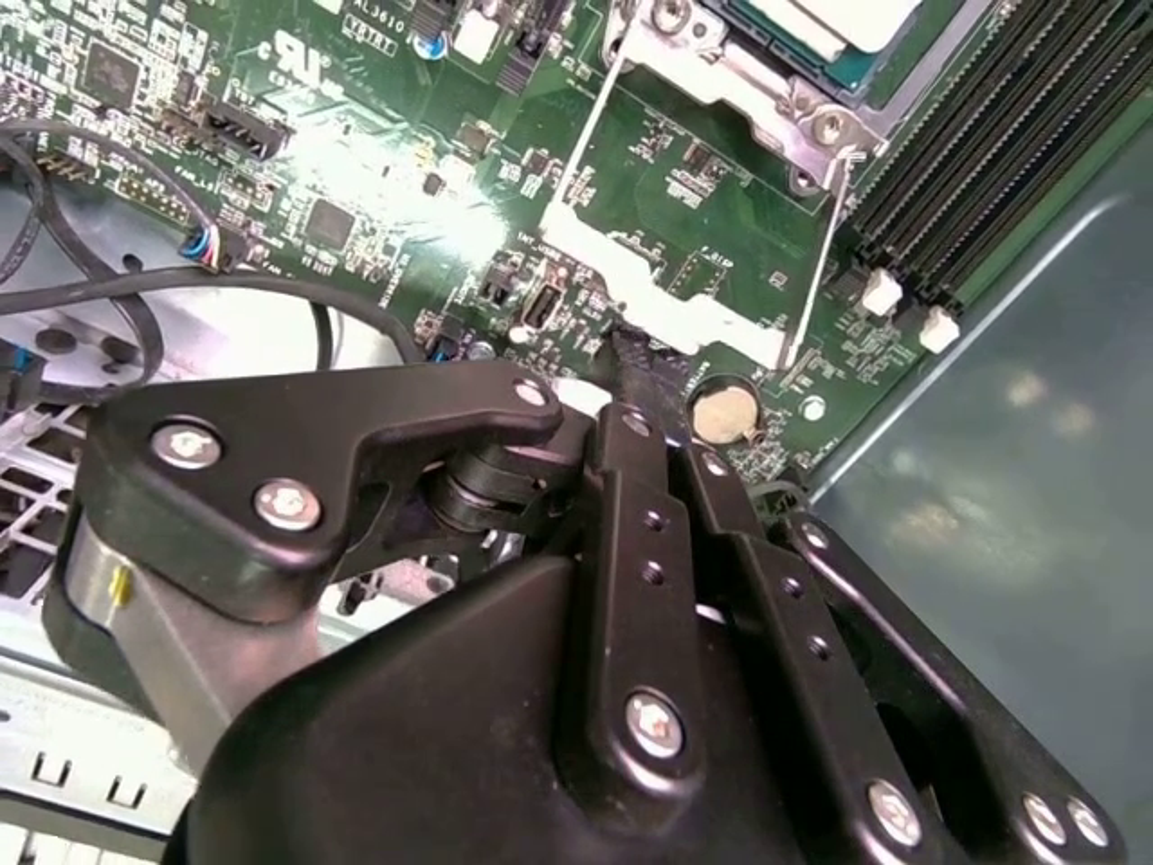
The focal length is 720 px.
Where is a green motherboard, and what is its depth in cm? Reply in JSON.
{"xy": [393, 175], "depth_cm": 18.2}
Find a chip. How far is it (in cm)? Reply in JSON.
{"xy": [110, 72], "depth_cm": 16.9}
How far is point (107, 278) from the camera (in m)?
0.179
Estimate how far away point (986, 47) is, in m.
0.164
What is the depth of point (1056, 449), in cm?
19.4
